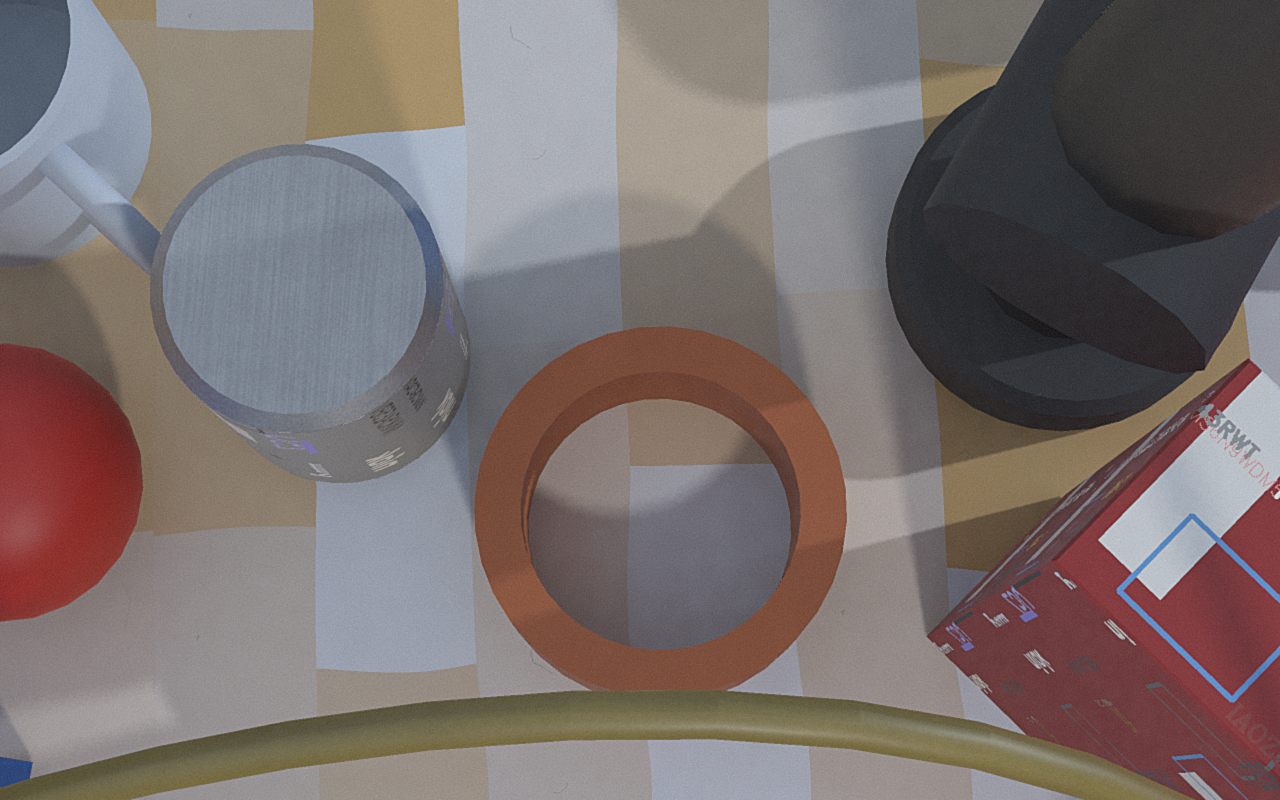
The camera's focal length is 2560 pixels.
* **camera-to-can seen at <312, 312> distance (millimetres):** 640
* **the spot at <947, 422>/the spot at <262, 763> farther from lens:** spot at <947, 422>
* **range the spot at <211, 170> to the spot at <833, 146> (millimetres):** 184
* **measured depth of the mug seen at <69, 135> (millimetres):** 680
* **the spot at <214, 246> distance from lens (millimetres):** 643
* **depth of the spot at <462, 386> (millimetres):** 733
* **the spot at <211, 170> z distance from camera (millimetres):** 759
